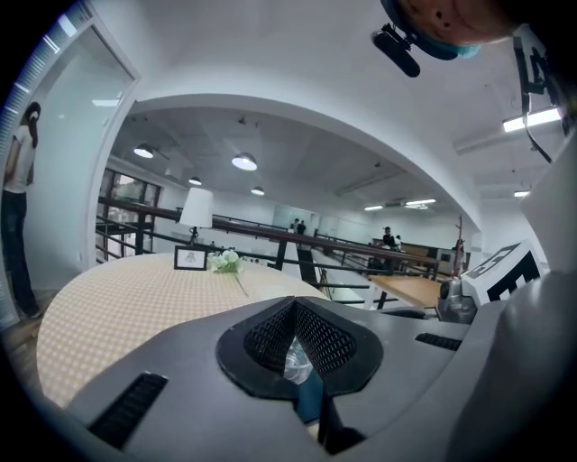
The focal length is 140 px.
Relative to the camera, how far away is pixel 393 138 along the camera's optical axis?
3.952ft

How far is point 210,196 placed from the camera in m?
0.588

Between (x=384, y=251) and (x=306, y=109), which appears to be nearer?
(x=306, y=109)

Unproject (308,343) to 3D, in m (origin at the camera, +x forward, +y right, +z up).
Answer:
(0.080, 0.012, -0.079)

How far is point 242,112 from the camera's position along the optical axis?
2108mm

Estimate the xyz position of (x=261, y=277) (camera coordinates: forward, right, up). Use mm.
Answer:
(674, -161, -243)

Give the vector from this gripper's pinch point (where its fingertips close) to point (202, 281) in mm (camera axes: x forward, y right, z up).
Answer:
(360, -367, -153)

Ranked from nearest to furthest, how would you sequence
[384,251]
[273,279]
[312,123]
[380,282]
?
[273,279]
[380,282]
[312,123]
[384,251]

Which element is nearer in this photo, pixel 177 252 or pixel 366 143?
pixel 177 252

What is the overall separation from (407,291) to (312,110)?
5.559 feet

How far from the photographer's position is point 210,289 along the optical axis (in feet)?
1.451

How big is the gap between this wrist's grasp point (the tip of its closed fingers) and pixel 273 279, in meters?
0.620

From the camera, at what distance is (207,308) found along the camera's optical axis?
33.8 centimetres

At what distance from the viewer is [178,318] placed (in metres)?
0.256

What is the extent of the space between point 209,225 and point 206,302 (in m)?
0.371

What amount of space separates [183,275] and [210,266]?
0.138 meters

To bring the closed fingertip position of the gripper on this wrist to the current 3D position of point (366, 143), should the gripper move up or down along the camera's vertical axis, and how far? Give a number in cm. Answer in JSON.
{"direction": "up", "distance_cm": 102.9}

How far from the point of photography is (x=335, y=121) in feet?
3.551

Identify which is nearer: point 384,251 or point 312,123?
point 312,123

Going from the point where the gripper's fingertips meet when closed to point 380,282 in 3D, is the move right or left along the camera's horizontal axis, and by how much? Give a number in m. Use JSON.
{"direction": "right", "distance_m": 0.714}

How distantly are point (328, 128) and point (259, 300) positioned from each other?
1599mm

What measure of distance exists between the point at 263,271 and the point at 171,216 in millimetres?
893

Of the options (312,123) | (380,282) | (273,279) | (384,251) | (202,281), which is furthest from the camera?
(384,251)

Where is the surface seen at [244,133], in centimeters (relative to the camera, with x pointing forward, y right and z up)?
(278.8, -114.1, 232.0)

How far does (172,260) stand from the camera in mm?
552

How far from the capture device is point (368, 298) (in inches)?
41.54

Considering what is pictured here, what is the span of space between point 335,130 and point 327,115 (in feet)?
0.689
